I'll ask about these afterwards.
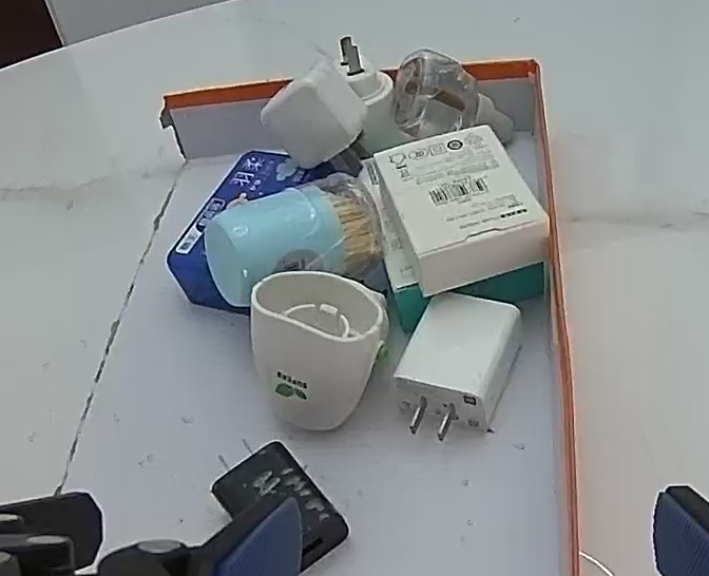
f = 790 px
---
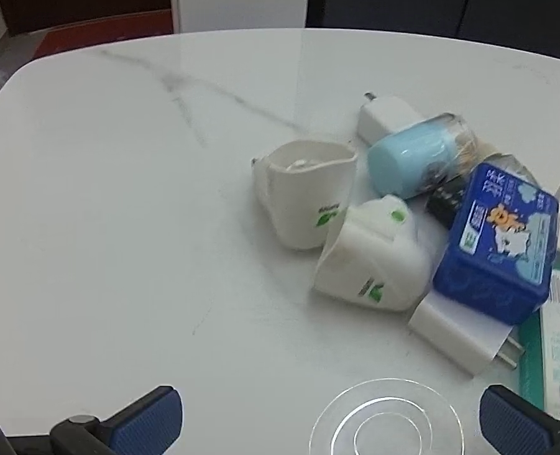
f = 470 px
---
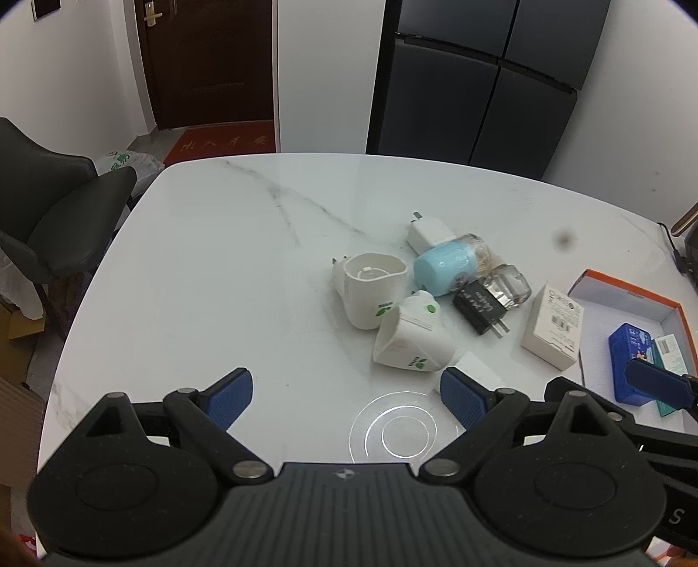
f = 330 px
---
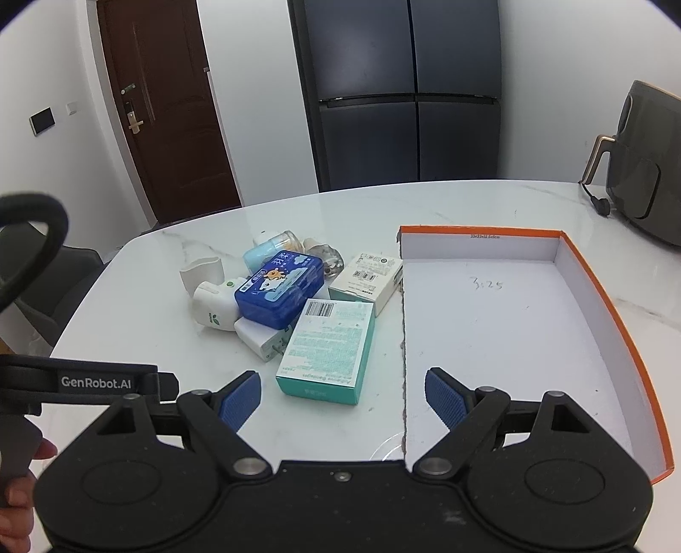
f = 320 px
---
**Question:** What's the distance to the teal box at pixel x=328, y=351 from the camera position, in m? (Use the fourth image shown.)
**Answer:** It's roughly 0.273 meters from the lens.

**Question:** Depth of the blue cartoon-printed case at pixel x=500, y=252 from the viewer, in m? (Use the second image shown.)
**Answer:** It's 0.217 meters away.

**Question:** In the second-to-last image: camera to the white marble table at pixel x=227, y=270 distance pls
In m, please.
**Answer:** Close to 0.313 meters.

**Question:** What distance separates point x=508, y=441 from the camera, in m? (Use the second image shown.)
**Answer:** Looks like 0.106 meters.

